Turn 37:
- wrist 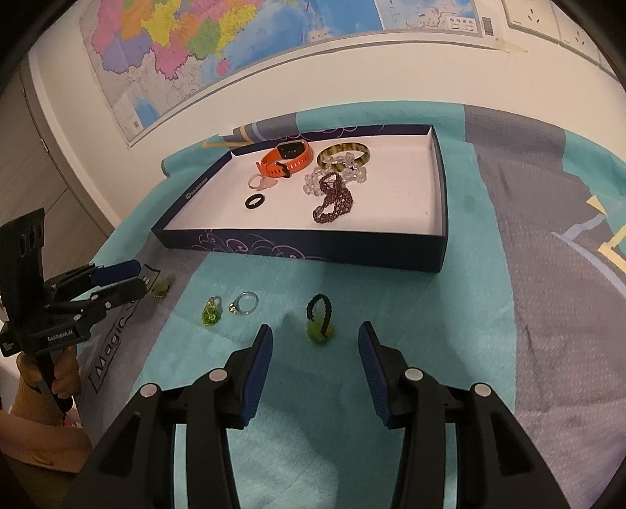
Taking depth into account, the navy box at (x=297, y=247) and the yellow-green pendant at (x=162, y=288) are 151 mm apart.
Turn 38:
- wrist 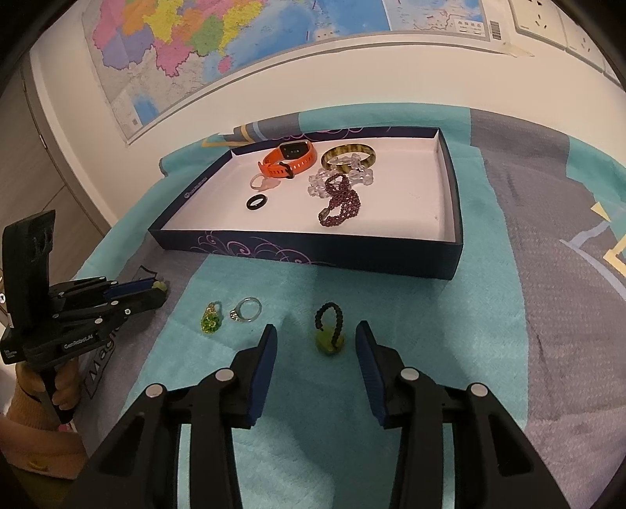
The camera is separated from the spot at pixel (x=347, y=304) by 141 mm.
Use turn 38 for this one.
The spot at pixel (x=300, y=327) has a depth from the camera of 139 mm.
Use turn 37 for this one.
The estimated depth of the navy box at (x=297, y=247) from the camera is 165 mm.
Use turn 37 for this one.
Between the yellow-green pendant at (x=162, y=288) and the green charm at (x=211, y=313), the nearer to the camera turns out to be the green charm.
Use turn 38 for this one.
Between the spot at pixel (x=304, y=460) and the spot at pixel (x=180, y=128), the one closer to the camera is the spot at pixel (x=304, y=460).
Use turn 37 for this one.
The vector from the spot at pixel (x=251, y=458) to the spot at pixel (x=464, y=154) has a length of 320 mm.
